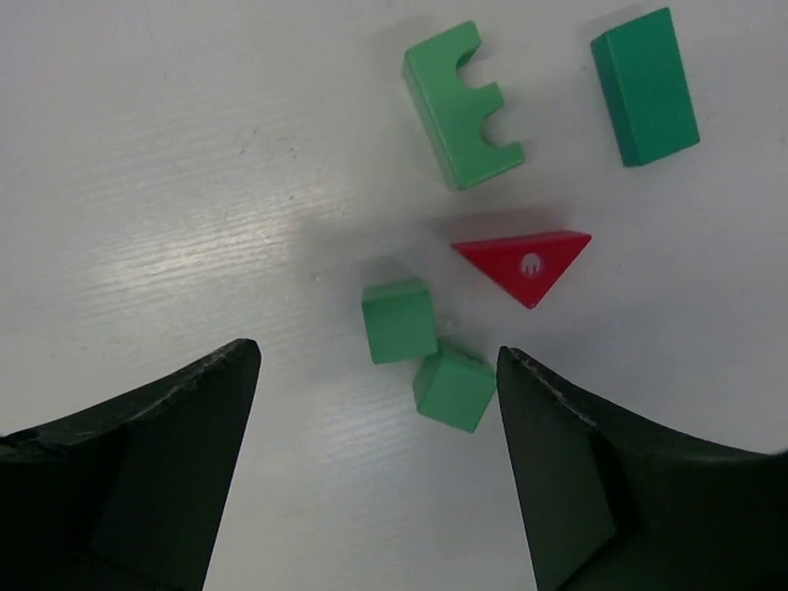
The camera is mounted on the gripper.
Question: From the camera's view, does the small green cube near [456, 382] sit left or right of the gripper? Answer in JSON.
Answer: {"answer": "right"}

Question: Hey, is the G-marked green cube near [398, 308] more than 1 inch away from the gripper's fingertips if you measure in a straight line? Answer in JSON.
Answer: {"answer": true}

